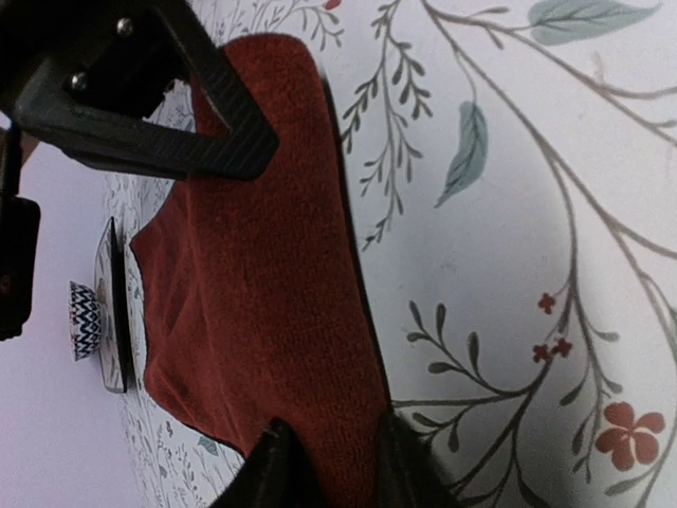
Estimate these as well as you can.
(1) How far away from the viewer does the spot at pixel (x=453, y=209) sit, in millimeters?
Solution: 86 mm.
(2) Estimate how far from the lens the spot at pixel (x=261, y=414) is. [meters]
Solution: 0.095 m.
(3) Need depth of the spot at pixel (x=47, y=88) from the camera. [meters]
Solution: 0.075 m.
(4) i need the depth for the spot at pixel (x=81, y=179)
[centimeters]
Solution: 57.4 cm.
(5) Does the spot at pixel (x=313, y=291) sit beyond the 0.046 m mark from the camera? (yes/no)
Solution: Yes.
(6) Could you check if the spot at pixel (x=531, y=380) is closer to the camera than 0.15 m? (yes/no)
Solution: Yes.
